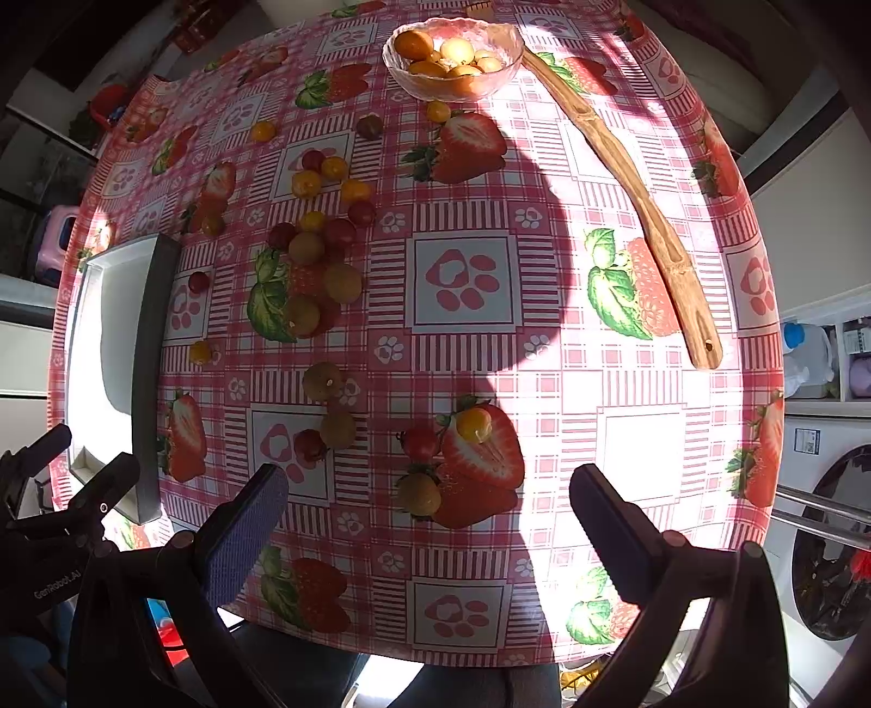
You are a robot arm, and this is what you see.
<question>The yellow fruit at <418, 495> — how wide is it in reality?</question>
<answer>approximately 2.7 centimetres</answer>
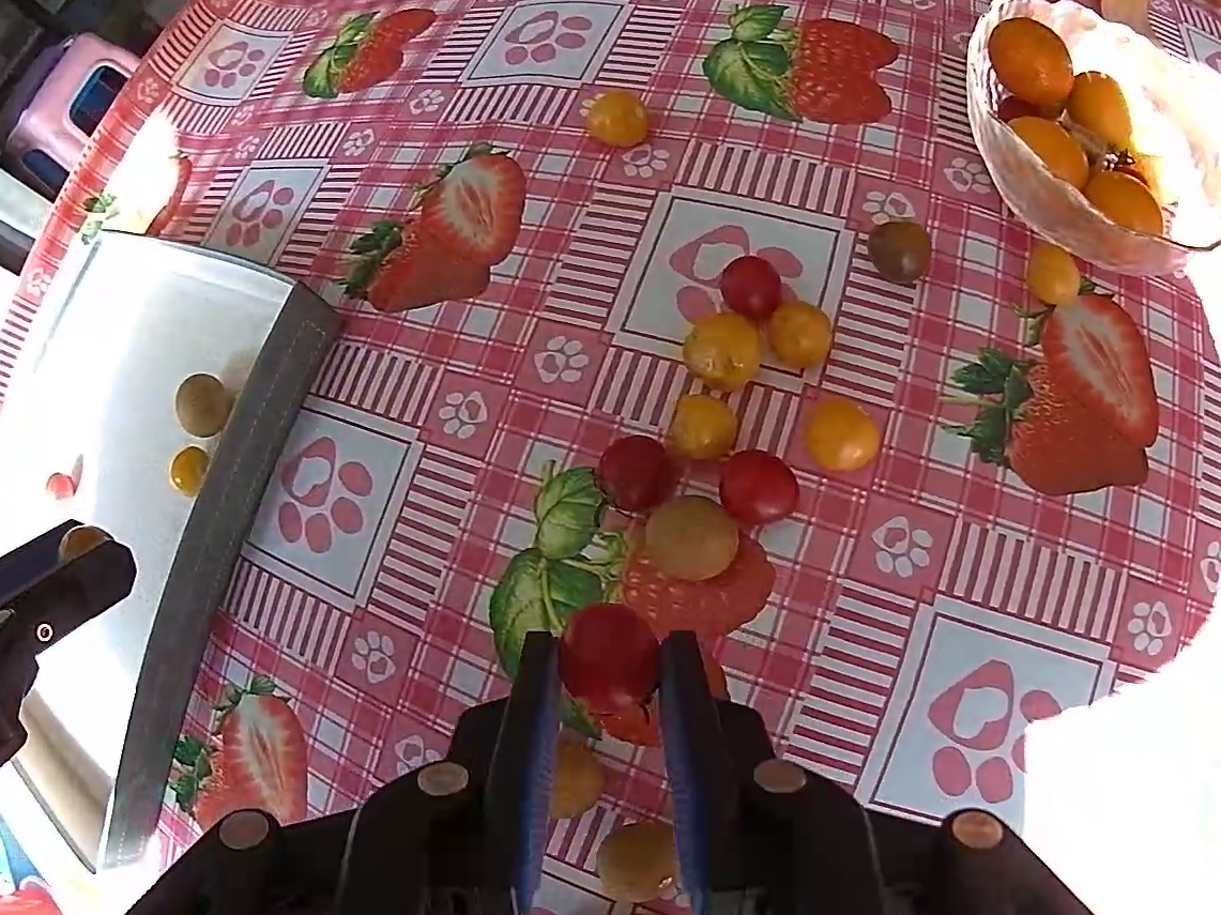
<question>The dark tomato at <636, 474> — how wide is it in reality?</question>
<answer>approximately 2.3 centimetres</answer>
